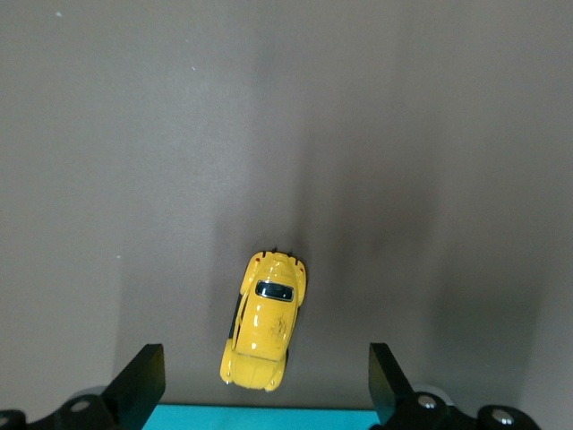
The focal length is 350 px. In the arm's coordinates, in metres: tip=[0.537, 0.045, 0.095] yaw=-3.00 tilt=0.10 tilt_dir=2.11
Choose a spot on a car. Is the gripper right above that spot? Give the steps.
Car: pixel (273, 287)
Spot straight below the gripper: (269, 292)
Offset right in the image ≈ 0.003 m
Offset up in the image ≈ 0.004 m
Image right, in the arm's axes = (cos(yaw), sin(yaw)) = (cos(-3.00), sin(-3.00)) = (-0.990, -0.141)
Image up, in the arm's axes = (-sin(yaw), cos(yaw)) = (0.141, -0.990)
Move = offset right × image right + offset up × image up = 0.003 × (-0.990, -0.141) + 0.004 × (0.141, -0.990) = (-0.002, -0.004) m
Goal = tip + move = (0.537, 0.045) + (-0.002, -0.004) = (0.535, 0.041) m
Length of the move = √((-0.002)² + (-0.004)²) = 0.004 m
Lined up (within 0.02 m)? 0.004 < 0.02, so yes
